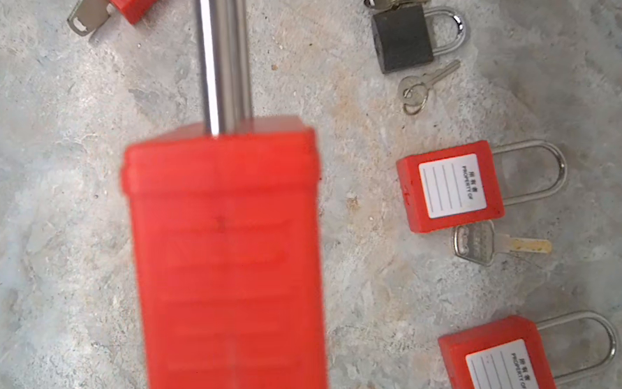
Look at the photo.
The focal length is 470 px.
Relative to the camera, pixel 511,3 sits at a depth of 28.4cm.
Relative to the camera, pixel 438,96 sits at a depth of 28.0cm.
Relative to the camera, pixel 382,11 sits at a depth of 27.1cm.
Relative to the camera, pixel 20,196 sits at a depth of 26.4cm.
Relative to the camera, pixel 553,51 sits at a depth of 28.4cm.
Relative to the camera, pixel 102,376 sits at a depth of 26.5cm.
